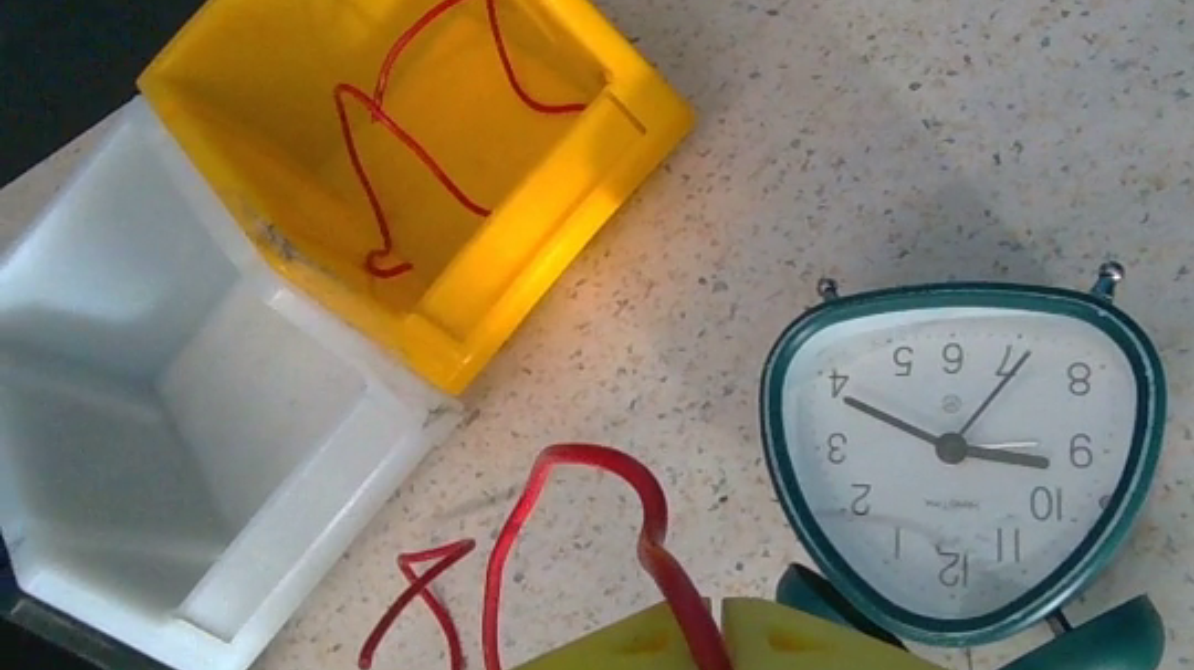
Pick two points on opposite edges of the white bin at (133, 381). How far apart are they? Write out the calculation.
Physical span ≈ 12.0 cm
Edges: (19, 583), (277, 277)
Span in pixels = √((277 − 19)² + (583 − 277)²) = 400 px
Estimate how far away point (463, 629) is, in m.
0.28
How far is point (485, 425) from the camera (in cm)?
30.4
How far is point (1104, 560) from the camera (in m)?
0.17
